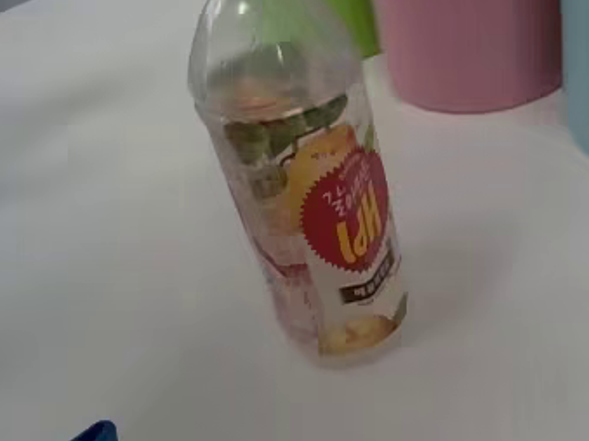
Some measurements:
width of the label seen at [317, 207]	2.4 inches
